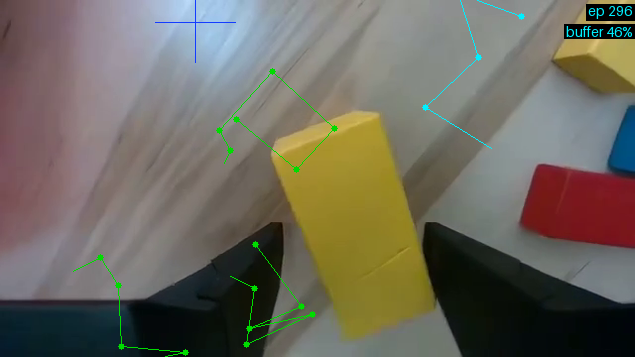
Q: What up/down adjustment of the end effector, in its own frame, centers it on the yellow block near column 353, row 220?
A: 1.8 cm up.
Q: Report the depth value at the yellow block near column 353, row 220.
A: 8.2 cm.
